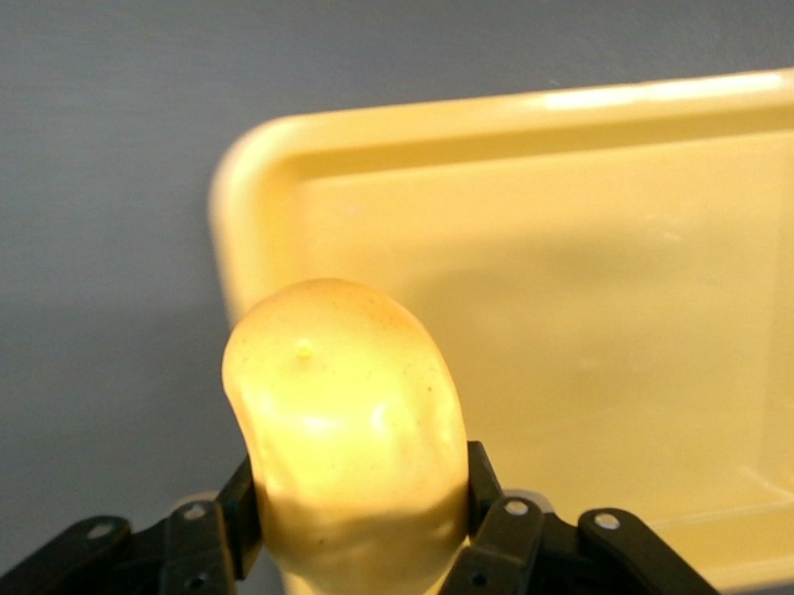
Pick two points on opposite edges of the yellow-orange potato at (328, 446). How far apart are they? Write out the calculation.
True span ~ 5.8 cm
Edge pixels: (251, 467), (462, 412)
Span in pixels = sqrt((462 - 251)**2 + (467 - 412)**2) = 218 px
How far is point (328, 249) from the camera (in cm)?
22.5
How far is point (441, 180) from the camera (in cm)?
22.4
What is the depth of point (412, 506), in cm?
11.9
